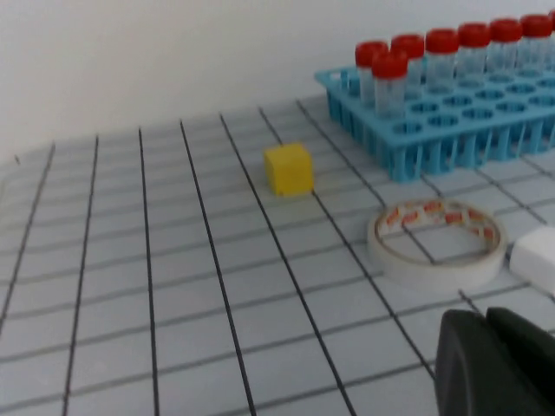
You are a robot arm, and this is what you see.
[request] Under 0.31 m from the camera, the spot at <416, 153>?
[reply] No.
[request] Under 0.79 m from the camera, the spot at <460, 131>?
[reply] Yes.
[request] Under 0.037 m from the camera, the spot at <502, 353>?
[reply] No.
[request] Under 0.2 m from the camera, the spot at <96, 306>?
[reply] No.
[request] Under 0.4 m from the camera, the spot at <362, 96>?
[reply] No.
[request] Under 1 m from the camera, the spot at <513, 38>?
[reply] Yes.
